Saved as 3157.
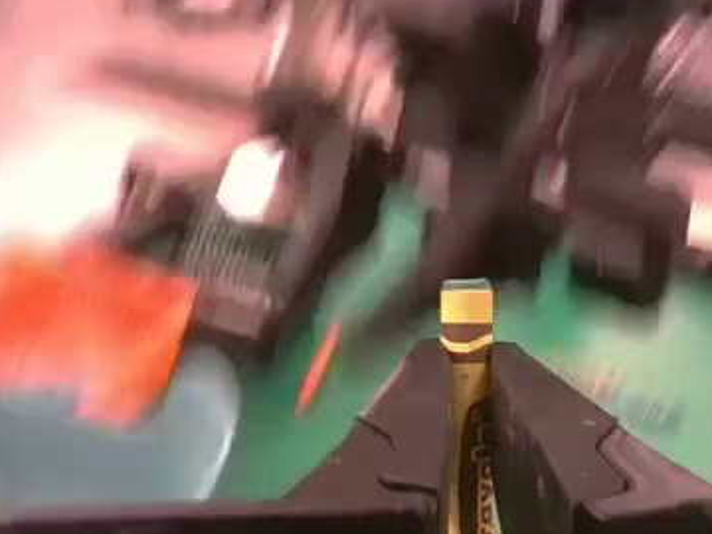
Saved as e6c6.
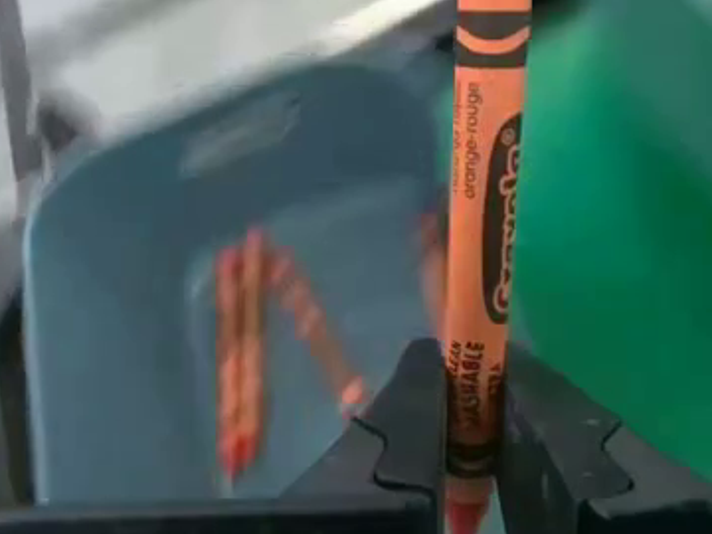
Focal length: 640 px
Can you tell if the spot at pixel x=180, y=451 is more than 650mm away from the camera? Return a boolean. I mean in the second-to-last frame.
false
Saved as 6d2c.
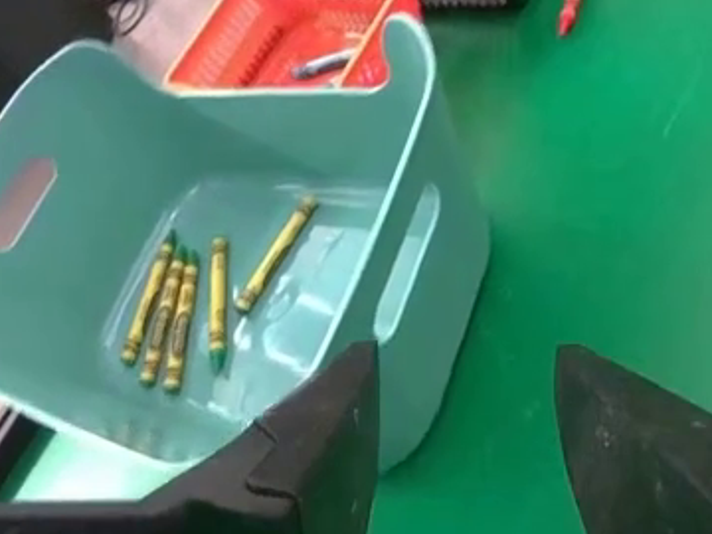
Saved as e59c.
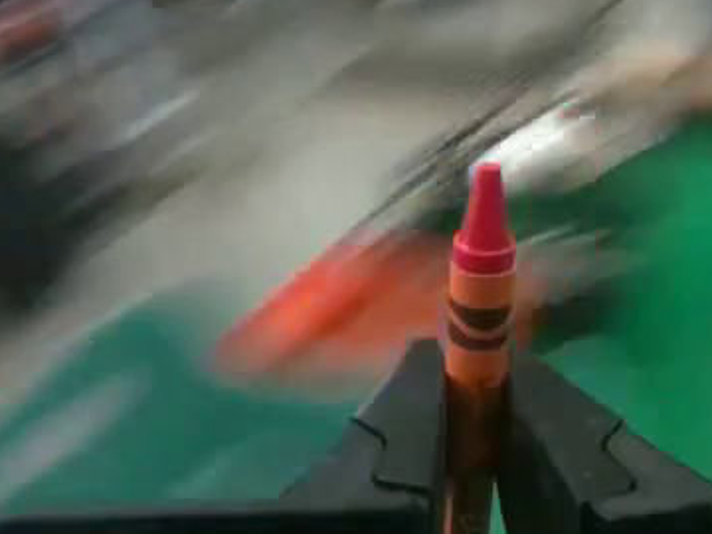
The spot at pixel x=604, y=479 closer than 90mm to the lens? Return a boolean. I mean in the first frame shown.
true
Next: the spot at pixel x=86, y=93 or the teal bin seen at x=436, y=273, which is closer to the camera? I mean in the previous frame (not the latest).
the teal bin seen at x=436, y=273
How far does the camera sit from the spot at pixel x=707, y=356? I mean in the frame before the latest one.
245mm
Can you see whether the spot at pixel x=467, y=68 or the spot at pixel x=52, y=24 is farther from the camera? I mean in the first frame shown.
the spot at pixel x=52, y=24
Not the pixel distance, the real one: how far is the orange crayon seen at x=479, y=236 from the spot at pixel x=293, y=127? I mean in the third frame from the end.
169mm
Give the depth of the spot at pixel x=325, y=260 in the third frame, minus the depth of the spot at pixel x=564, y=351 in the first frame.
-140mm
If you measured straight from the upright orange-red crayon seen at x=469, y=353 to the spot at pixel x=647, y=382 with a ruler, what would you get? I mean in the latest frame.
348mm
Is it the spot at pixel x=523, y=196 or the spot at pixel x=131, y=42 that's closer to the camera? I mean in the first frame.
the spot at pixel x=523, y=196
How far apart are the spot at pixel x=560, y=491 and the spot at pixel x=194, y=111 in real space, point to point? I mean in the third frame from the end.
192mm
